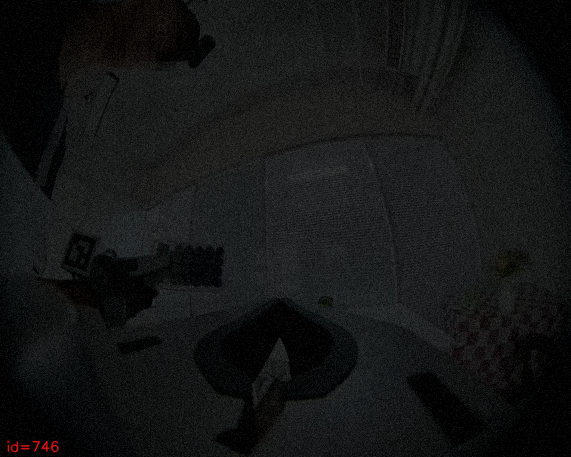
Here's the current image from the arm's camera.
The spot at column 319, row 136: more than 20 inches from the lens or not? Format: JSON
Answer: {"estimate": true}
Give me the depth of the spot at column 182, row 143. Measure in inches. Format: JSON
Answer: {"estimate_in": 74.8}
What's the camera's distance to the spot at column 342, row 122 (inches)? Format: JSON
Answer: {"estimate_in": 43.9}
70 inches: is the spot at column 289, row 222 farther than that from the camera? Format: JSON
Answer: {"estimate": false}
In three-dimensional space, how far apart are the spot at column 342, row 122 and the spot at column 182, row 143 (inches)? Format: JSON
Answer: {"estimate_in": 105.7}
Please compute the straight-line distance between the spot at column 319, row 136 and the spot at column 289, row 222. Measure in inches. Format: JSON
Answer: {"estimate_in": 36.4}
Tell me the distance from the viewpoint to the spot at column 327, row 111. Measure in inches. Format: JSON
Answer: {"estimate_in": 46.5}
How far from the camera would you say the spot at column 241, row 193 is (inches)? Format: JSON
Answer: {"estimate_in": 52.0}
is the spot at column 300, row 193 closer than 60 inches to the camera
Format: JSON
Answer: {"estimate": true}
